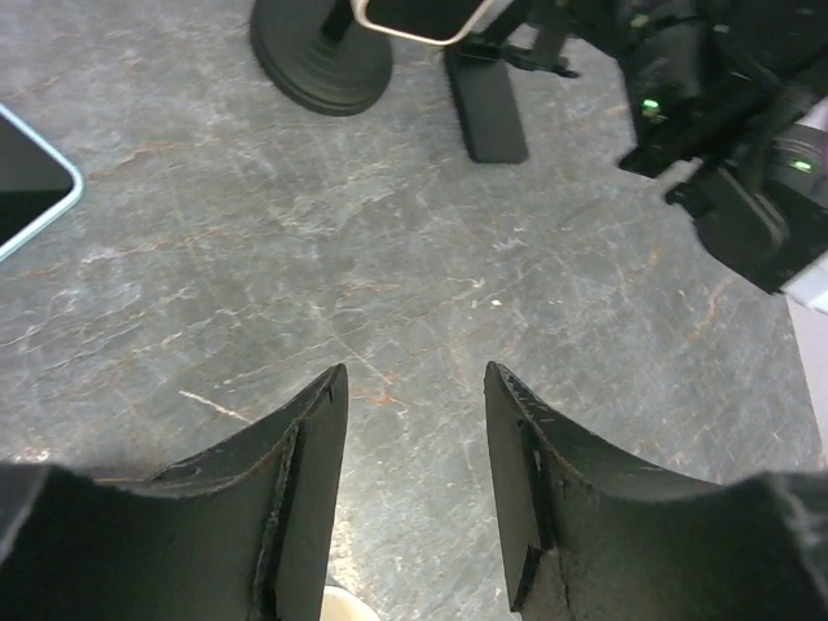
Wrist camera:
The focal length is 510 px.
### For the fingertips, which is closer: the phone at pixel 437,22 or the black stand at pixel 326,61? Reply in plain English.
The phone, it's closer.

